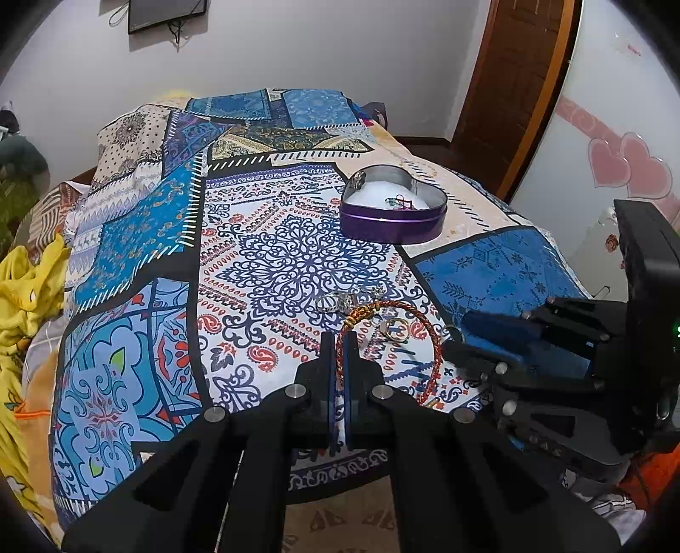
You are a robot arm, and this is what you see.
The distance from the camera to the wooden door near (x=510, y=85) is 117.8 cm.
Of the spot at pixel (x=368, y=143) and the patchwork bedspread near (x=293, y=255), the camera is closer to the patchwork bedspread near (x=293, y=255).
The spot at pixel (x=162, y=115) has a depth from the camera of 41.4 cm.
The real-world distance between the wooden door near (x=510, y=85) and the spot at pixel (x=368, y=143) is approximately 178.9 cm.
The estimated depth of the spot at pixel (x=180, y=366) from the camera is 12.1 cm.
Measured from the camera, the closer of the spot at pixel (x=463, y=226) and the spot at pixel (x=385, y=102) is the spot at pixel (x=463, y=226).
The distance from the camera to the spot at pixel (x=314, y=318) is 17.2 cm.
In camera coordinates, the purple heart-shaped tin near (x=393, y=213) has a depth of 20.7 cm.
